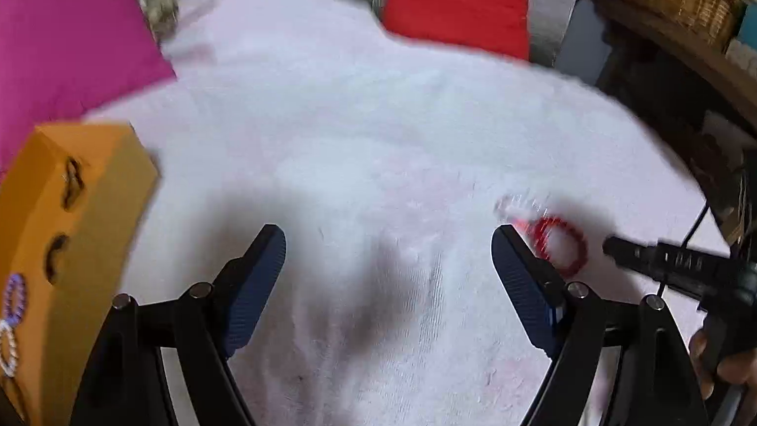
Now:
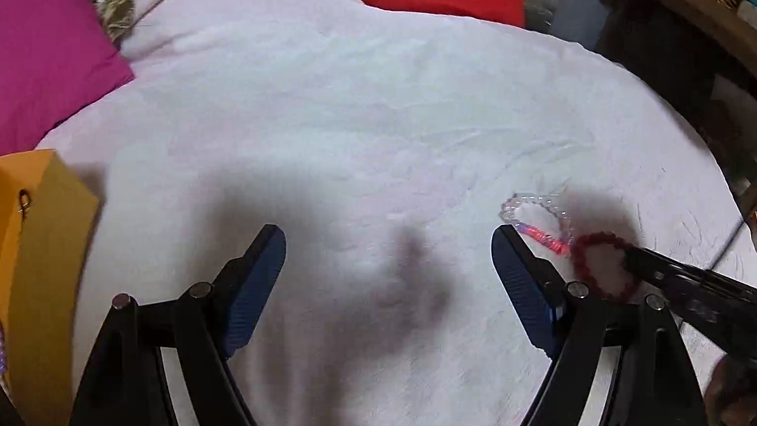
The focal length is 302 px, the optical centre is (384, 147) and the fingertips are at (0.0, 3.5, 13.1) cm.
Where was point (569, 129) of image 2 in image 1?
[561, 153]
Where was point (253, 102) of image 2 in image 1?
[286, 111]
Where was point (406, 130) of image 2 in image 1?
[420, 146]
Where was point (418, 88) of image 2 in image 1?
[431, 113]
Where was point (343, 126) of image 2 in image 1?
[367, 139]
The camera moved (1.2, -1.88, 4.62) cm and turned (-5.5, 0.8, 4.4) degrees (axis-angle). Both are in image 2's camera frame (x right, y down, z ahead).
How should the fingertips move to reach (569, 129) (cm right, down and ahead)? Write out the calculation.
Same point in image 1: (561, 153)
Lens distortion: too large to triangulate
Depth ≈ 28.0 cm
Right of the camera ≈ 19.8 cm
Down from the camera ≈ -1.9 cm
Offset = (right, down, depth) - fingertips = (19.8, -1.9, 28.0) - (0.0, 3.5, 13.1) = (19.8, -5.4, 14.9) cm
If I closed now, would that point be between the fingertips? no
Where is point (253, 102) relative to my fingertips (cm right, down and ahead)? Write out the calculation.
Same point in image 1: (286, 111)
Lens distortion: too large to triangulate
Depth ≈ 27.6 cm
Right of the camera ≈ -13.0 cm
Down from the camera ≈ -4.4 cm
Offset = (right, down, depth) - fingertips = (-13.0, -4.4, 27.6) - (0.0, 3.5, 13.1) = (-13.0, -7.9, 14.5) cm
If I closed now, would that point be between the fingertips? no
